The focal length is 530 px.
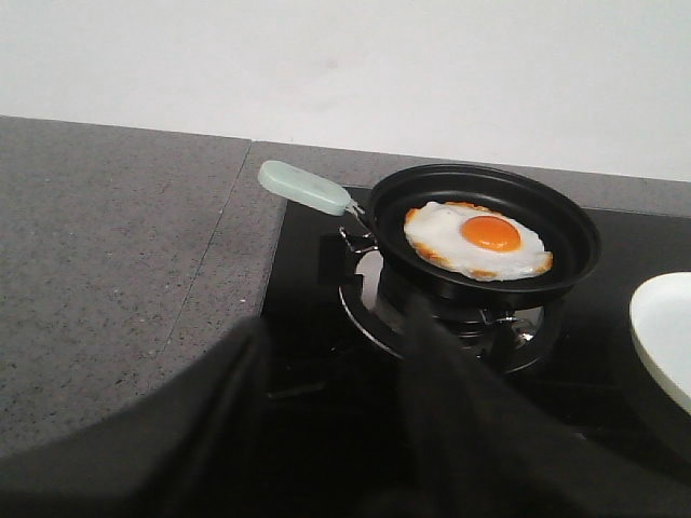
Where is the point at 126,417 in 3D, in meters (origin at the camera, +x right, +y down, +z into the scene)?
(-0.032, 0.027, 0.079)

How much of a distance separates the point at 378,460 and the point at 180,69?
0.485 meters

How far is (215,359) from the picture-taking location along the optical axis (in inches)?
3.89

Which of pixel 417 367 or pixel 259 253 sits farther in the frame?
pixel 259 253

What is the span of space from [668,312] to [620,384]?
89mm

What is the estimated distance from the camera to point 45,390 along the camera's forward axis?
0.335m

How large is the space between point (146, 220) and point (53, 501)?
470mm

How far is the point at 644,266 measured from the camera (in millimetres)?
499

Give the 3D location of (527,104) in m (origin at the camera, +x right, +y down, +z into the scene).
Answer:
(0.211, -0.152, 0.619)

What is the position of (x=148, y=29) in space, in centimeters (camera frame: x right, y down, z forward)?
(-21.7, -22.5, 58.5)

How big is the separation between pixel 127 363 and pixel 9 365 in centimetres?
7.4

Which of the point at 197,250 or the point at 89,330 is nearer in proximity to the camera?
the point at 89,330

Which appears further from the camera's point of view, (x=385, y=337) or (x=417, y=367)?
(x=385, y=337)

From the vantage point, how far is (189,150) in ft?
2.032

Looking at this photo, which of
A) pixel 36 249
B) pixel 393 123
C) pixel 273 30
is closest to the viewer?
pixel 36 249

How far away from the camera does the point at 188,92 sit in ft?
2.052

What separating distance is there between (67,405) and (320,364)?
159mm

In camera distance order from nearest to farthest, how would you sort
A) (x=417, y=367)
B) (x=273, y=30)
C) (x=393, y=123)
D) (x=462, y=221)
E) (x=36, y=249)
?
(x=417, y=367) < (x=462, y=221) < (x=36, y=249) < (x=273, y=30) < (x=393, y=123)

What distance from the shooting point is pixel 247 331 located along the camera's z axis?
0.112 meters

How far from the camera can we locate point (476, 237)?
1.233 feet

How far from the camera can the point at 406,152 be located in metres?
0.662

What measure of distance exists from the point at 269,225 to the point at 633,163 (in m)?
0.463

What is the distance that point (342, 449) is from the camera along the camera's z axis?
0.317m
